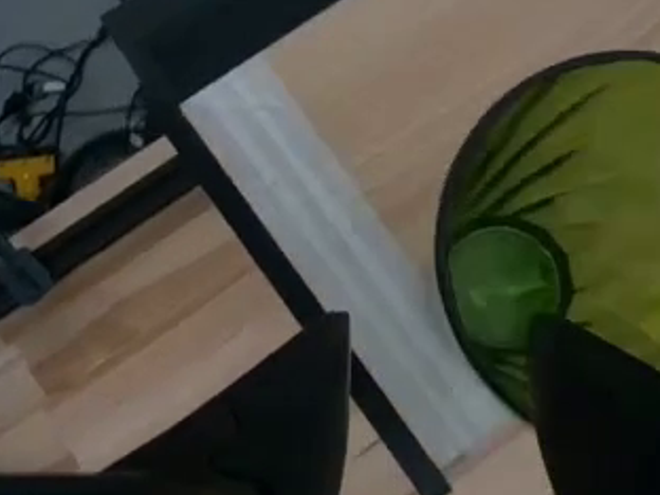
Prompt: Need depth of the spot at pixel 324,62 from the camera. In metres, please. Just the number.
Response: 0.305

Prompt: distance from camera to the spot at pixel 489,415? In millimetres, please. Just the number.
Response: 288

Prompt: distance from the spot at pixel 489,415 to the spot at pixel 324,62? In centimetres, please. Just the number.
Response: 17.0

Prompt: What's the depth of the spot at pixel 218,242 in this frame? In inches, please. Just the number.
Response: 17.8

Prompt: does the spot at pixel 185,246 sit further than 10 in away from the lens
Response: yep

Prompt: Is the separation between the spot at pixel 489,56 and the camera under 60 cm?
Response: yep

